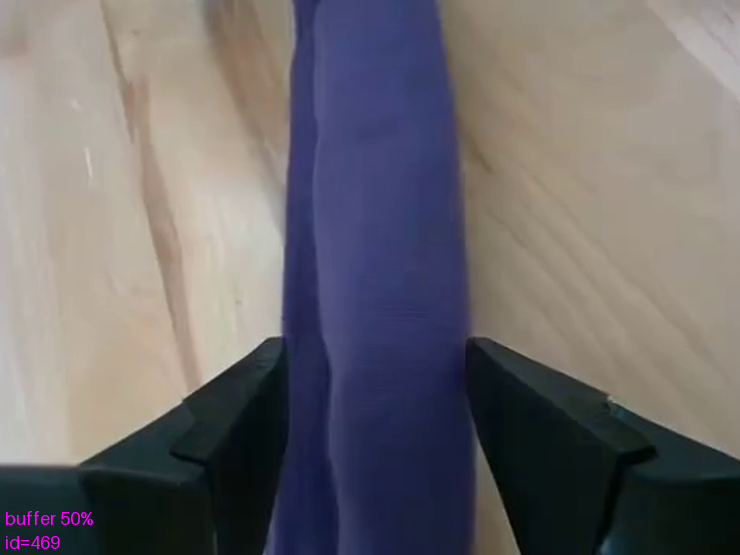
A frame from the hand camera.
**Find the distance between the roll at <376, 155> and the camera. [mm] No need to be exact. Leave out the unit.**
149

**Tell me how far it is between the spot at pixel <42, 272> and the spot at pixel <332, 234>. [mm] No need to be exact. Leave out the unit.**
140

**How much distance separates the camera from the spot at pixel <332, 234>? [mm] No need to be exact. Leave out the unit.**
145

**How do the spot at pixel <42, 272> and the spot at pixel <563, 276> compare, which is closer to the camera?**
spot at pixel <563, 276>

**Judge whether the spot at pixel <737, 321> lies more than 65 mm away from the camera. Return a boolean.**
true

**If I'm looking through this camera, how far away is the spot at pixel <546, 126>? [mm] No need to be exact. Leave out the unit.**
170

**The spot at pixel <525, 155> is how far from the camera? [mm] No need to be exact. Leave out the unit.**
168

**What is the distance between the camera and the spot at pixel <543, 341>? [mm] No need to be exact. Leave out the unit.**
146

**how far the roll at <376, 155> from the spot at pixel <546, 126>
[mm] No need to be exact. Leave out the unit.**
61

